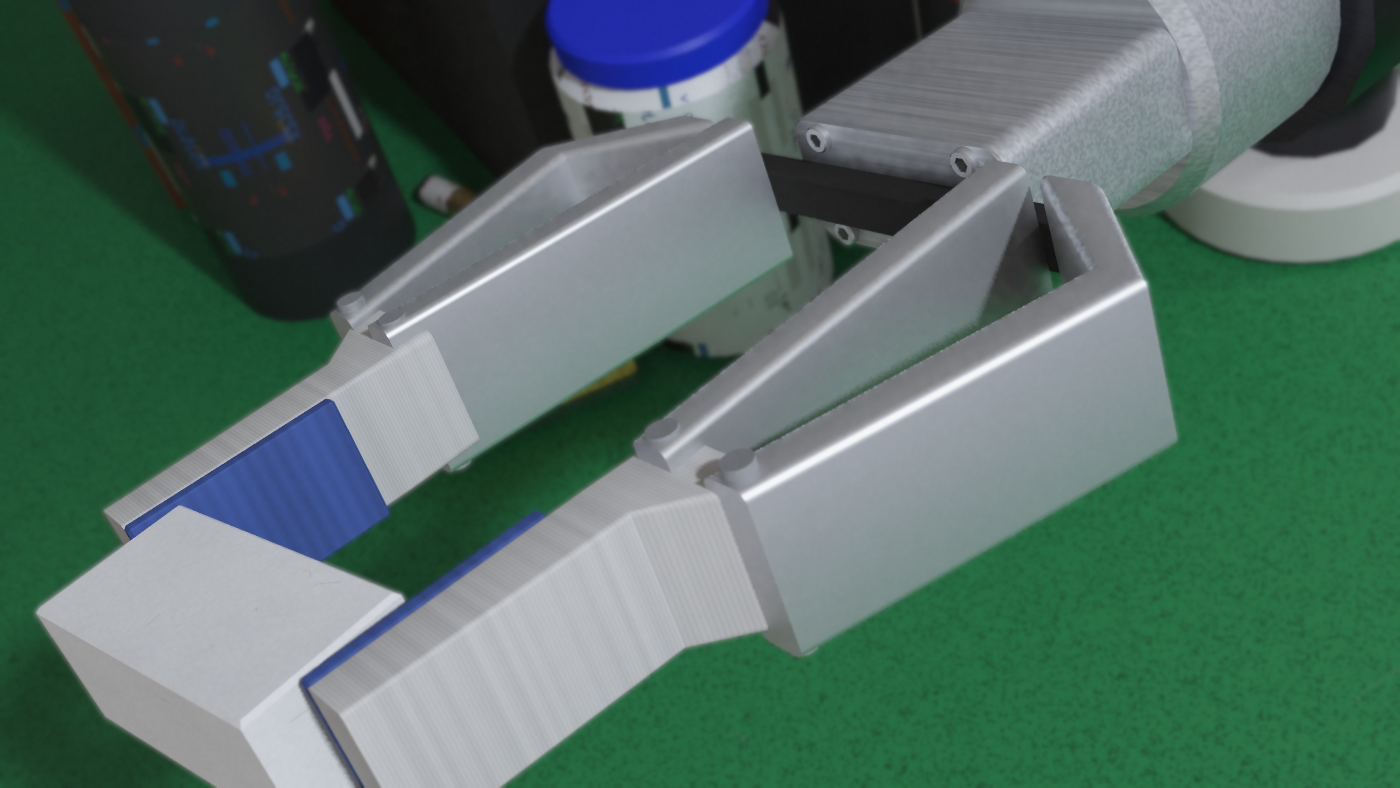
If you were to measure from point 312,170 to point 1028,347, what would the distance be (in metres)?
0.530

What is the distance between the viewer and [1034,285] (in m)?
0.240

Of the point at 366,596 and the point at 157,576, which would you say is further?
the point at 157,576

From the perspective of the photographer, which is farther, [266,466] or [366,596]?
[266,466]

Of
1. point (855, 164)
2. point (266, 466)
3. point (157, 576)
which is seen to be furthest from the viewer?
point (855, 164)

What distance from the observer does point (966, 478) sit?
0.199 m

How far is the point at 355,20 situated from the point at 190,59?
252mm

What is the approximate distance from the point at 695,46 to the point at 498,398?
30.7 cm

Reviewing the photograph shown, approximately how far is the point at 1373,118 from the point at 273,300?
46.1 cm

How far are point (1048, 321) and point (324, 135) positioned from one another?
527mm

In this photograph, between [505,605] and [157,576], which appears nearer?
[505,605]

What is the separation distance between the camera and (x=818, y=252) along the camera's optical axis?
2.119 ft

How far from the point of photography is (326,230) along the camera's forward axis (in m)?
0.697

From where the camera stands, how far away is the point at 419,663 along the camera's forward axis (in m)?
0.182

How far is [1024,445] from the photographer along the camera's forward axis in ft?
0.658

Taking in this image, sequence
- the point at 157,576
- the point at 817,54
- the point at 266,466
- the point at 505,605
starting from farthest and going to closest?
the point at 817,54 > the point at 266,466 > the point at 157,576 > the point at 505,605

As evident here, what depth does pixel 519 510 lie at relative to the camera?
2.056 feet

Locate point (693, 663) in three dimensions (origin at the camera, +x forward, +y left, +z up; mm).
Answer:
(563, 2, -94)

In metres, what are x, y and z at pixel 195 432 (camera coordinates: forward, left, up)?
(0.695, 0.216, -0.016)

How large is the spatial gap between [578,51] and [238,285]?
24.6 centimetres

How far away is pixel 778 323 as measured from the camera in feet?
2.114

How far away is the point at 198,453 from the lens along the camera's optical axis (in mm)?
245

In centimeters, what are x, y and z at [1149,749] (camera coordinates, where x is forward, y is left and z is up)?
(50.6, -14.0, -11.1)
